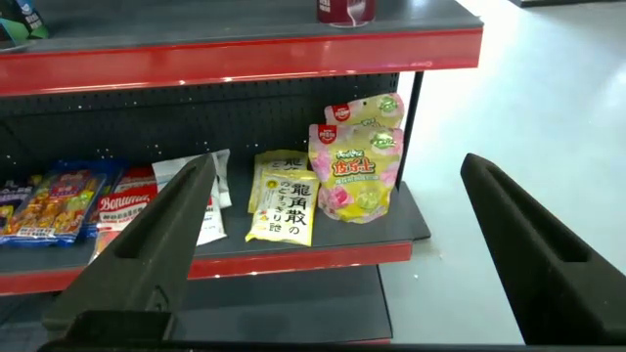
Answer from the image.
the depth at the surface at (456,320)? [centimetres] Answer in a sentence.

The surface at (456,320) lies at roughly 106.3 centimeters from the camera.

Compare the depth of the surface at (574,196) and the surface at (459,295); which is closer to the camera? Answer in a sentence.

Of the two, the surface at (574,196) and the surface at (459,295), the one nearest the camera is the surface at (459,295).

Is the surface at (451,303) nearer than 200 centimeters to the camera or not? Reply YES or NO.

YES.

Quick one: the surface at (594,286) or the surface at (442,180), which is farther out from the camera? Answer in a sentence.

Ranking the surface at (442,180) and the surface at (594,286) by depth, the farther comes out as the surface at (442,180).

